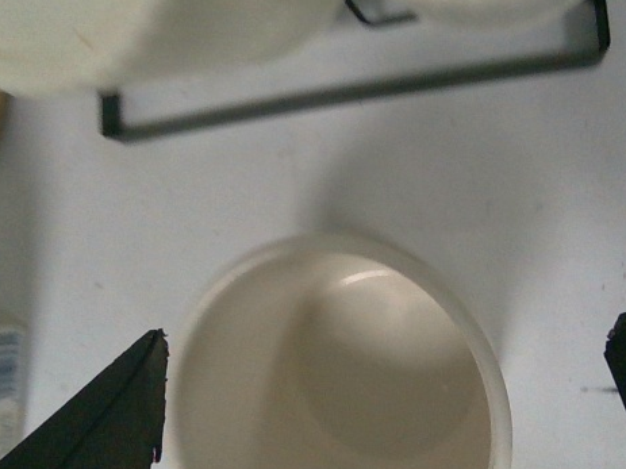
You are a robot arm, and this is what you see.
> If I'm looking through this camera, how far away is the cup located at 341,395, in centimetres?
21.9
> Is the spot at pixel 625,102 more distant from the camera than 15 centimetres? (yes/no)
yes
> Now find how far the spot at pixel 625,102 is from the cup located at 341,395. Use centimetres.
15.7
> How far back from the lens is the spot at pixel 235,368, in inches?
6.7
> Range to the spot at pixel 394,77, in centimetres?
22.1
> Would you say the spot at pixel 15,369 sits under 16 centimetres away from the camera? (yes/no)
no
